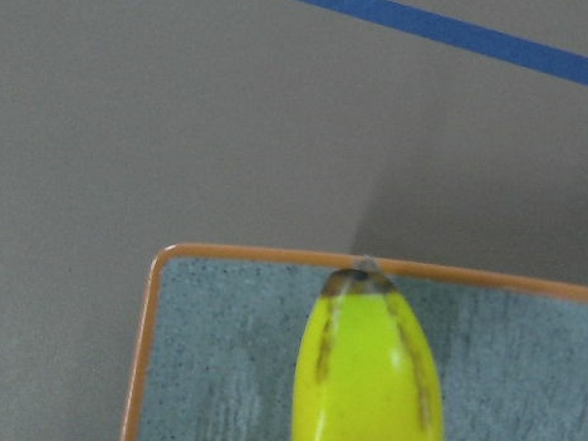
**Question:** For this image, determine the depth of the point at (223, 406). [cm] Leave out the unit.
**Answer:** 17.8

**Question:** Depth of the point at (219, 390) from the viewer? [cm] Leave out the unit.
**Answer:** 17.7

**Question:** depth from camera for the point at (1, 297)
[cm] Leave out the unit.
**Answer:** 25.6

**Question:** If you measured straight from the point at (1, 297) to the point at (223, 406) with a ruler, what would you get? [cm] Leave out the unit.
**Answer:** 13.1

**Question:** If I'm looking through this camera, how far away is the point at (559, 99)? [cm] Leave out the unit.
**Answer:** 20.9

